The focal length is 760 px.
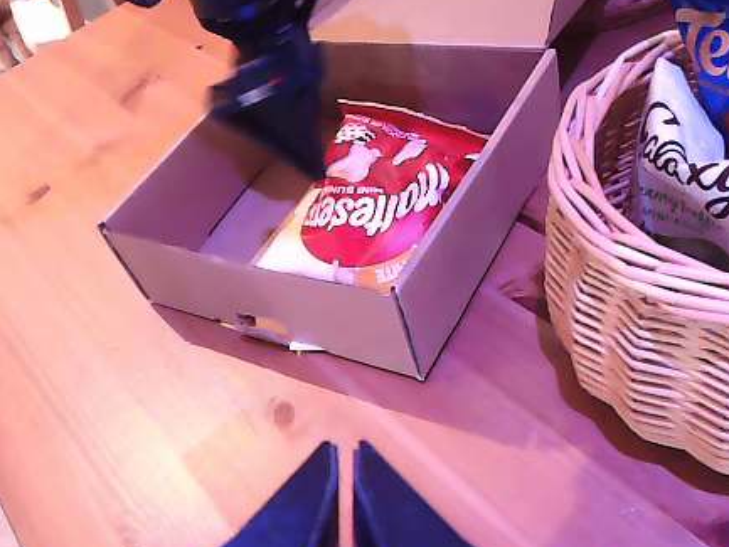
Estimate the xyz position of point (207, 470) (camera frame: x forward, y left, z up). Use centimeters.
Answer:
(37.9, 7.9, -10.0)

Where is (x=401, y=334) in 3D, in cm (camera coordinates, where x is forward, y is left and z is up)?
(34.4, -1.7, -2.7)

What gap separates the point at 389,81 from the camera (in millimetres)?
500

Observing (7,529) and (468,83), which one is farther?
(468,83)

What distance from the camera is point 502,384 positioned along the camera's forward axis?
0.377m

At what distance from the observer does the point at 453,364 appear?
1.285ft

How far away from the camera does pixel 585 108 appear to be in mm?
314

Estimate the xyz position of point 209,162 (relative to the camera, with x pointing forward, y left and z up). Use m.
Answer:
(0.488, 0.099, 0.071)

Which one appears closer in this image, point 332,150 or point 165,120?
point 332,150

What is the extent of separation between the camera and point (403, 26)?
520 mm

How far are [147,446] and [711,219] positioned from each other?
0.289m

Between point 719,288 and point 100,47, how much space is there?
702 millimetres

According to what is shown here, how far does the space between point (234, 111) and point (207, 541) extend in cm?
20.7

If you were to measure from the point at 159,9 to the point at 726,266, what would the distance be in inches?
27.17

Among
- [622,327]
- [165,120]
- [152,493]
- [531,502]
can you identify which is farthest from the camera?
[165,120]

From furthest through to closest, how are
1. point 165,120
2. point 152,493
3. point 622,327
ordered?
point 165,120 > point 152,493 > point 622,327

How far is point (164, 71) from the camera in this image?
0.708m

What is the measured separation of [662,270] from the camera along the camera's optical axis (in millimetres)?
253

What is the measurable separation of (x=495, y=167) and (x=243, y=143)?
7.81 inches

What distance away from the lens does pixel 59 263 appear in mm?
536

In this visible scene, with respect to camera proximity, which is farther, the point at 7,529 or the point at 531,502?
the point at 7,529

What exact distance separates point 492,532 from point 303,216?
0.725 feet

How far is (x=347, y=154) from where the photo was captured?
18.65 inches
